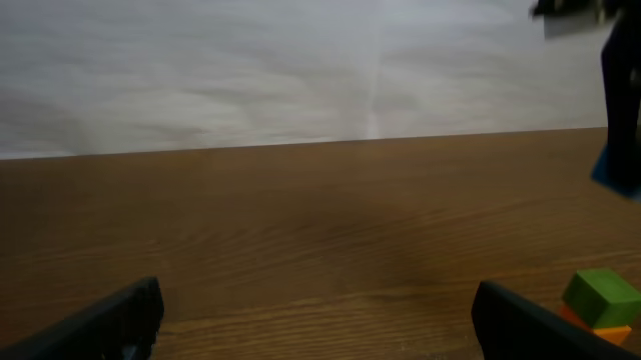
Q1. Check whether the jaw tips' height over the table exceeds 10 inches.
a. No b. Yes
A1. a

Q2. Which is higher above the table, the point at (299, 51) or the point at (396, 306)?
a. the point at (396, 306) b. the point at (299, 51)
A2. b

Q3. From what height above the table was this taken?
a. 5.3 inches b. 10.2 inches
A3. b

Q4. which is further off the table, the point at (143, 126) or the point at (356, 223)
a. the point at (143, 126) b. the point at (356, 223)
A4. a

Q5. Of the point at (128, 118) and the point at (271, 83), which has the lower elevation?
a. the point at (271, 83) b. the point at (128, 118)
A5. b

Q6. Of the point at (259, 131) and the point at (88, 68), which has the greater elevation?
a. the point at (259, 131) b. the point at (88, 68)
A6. b

